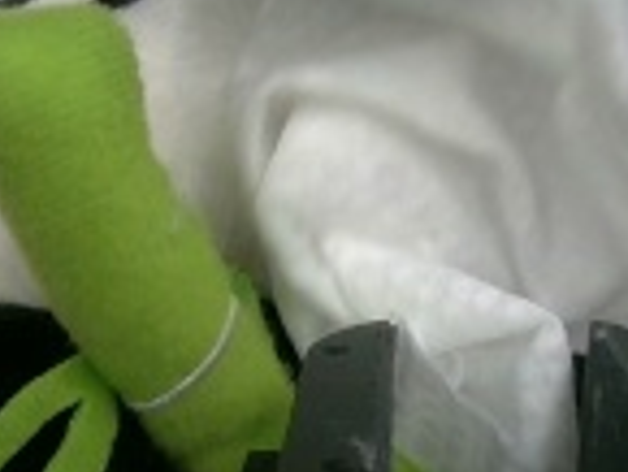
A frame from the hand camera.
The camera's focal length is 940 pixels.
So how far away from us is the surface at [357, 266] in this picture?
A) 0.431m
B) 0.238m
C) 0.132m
C
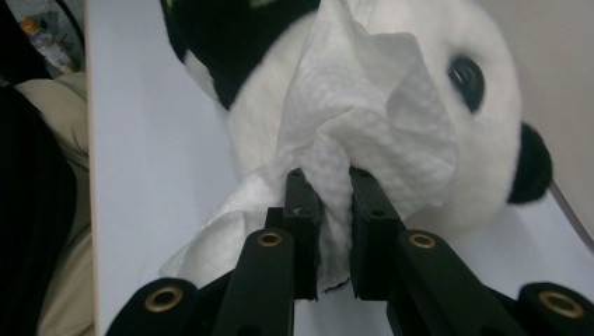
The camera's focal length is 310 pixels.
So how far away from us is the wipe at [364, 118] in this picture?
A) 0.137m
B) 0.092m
B
